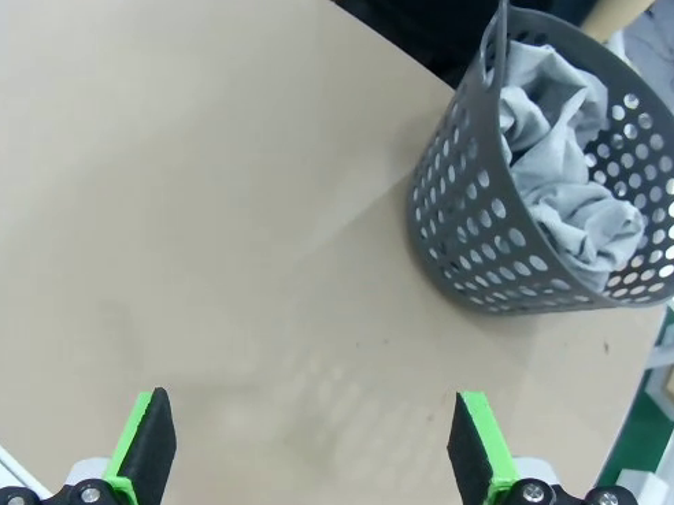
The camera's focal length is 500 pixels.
[INFO] the surface at x=507, y=412 depth estimate: 46.1 cm.
[INFO] camera depth of the surface at x=107, y=96: 44.7 cm.
[INFO] viewer distance to the surface at x=332, y=158: 48.9 cm.
[INFO] camera depth of the surface at x=162, y=226: 42.5 cm.
